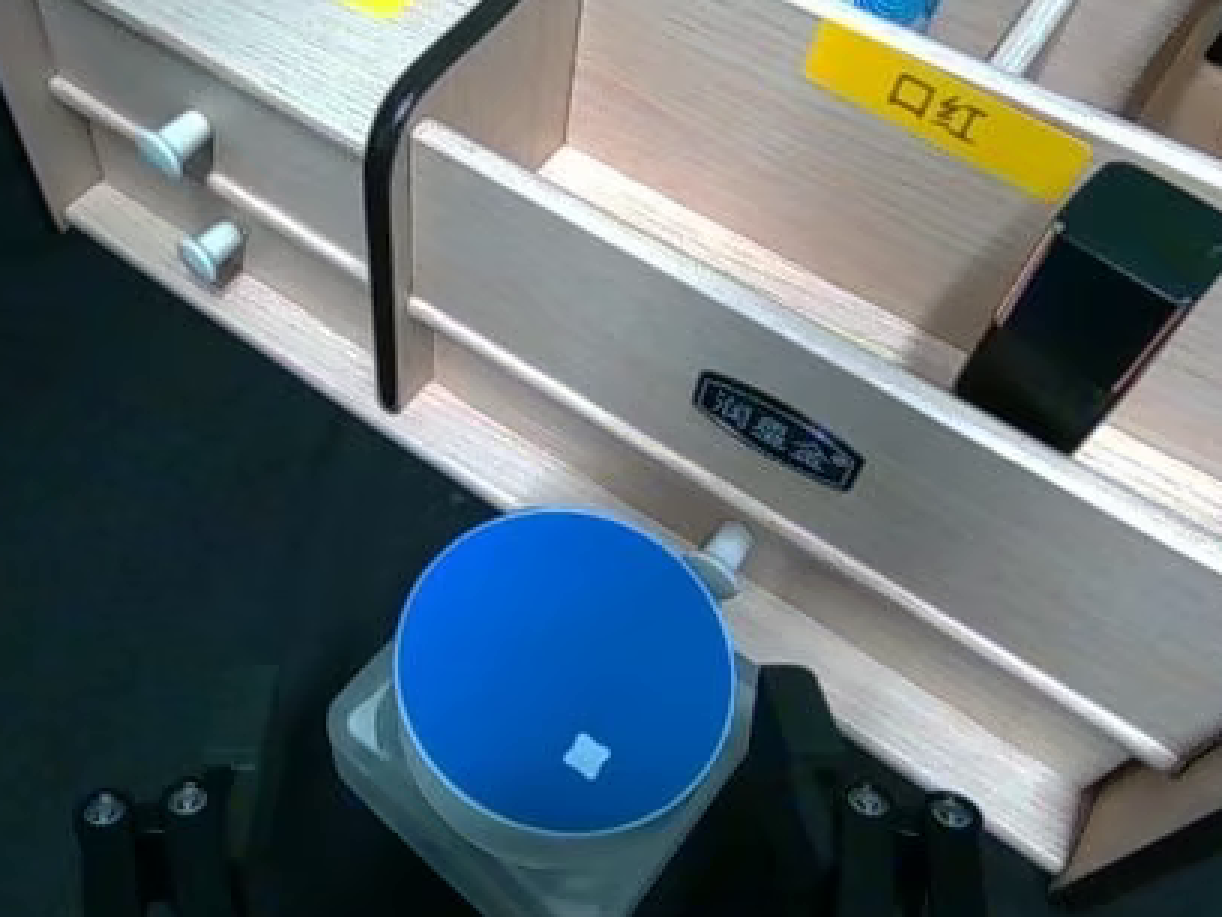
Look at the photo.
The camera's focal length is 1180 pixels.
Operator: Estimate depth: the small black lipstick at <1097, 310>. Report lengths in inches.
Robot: I'd say 6.1 in.
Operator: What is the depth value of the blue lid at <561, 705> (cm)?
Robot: About 19.2 cm.
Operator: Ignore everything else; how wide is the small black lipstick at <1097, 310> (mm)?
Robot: I'd estimate 18 mm.
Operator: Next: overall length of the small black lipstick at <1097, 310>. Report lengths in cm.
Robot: Roughly 4.0 cm at its longest.
